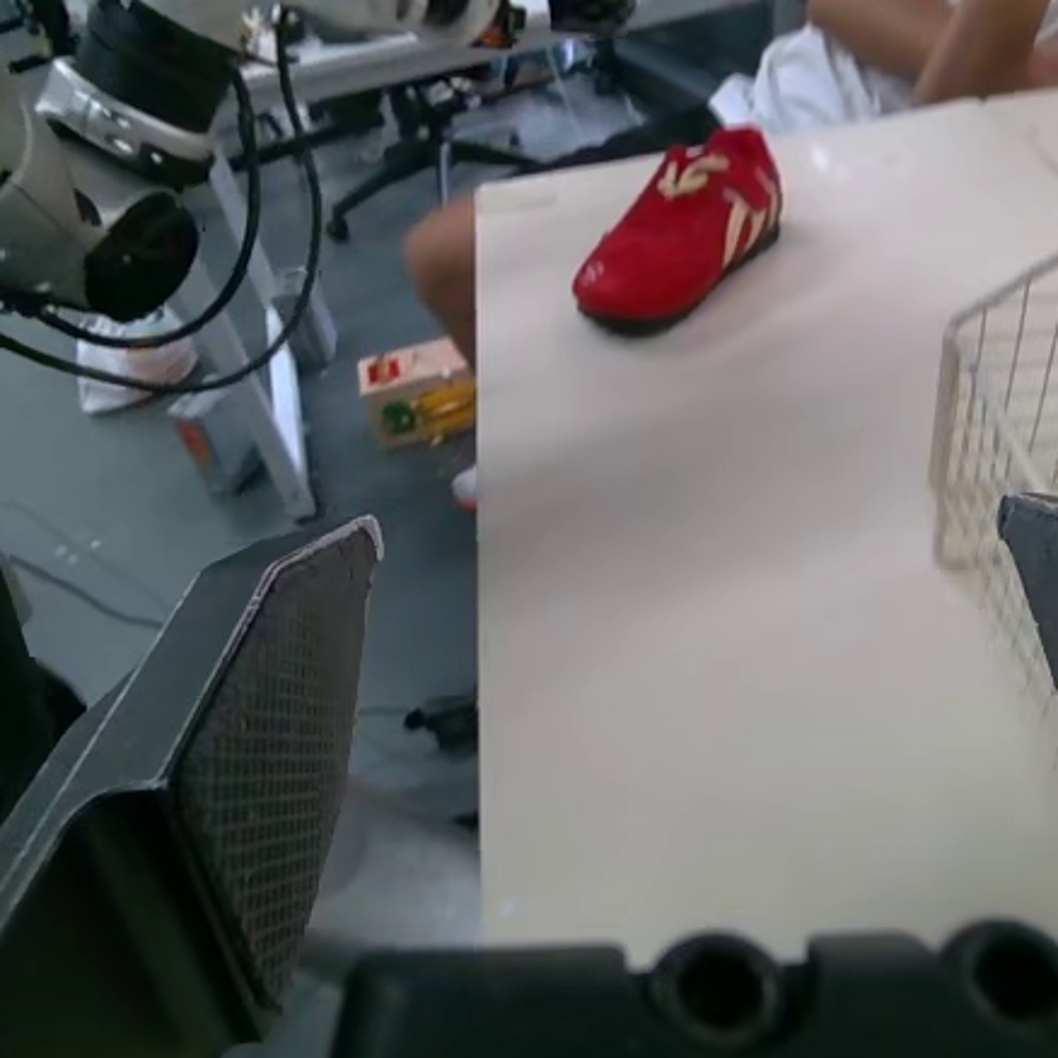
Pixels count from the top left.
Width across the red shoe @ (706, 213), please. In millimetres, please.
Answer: About 70 millimetres
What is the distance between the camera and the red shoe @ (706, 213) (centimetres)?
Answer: About 52.5 centimetres
